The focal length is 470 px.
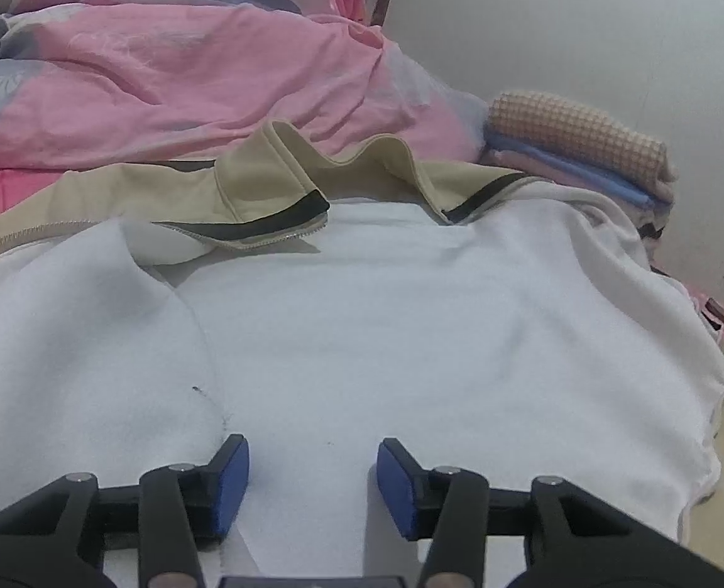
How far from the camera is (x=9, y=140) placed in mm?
321

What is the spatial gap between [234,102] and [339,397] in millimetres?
396

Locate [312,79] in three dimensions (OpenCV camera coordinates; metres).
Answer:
(-0.054, -0.259, 0.520)

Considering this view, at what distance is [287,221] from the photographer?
30.6cm

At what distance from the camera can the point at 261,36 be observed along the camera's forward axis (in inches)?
19.73

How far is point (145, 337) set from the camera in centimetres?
15.3

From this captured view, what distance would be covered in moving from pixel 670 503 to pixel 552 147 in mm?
589

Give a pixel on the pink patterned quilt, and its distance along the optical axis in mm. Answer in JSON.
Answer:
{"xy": [119, 79], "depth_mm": 421}

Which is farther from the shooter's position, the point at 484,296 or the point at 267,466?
the point at 484,296

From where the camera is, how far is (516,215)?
475 mm

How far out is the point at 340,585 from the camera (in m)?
0.059

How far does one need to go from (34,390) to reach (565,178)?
0.702m

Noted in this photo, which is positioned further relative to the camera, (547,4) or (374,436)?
(547,4)

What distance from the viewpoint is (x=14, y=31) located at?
0.374 metres

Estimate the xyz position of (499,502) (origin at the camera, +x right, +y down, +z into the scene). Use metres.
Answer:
(0.032, 0.046, 0.095)

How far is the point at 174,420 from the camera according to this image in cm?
13.6

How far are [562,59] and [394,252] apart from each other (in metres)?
1.440

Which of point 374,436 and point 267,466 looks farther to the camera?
point 374,436
